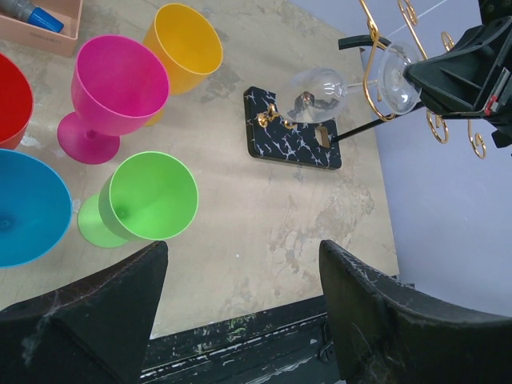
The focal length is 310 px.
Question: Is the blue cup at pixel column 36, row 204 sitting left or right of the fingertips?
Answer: Left

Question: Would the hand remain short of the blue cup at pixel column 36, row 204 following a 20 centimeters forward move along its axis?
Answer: No

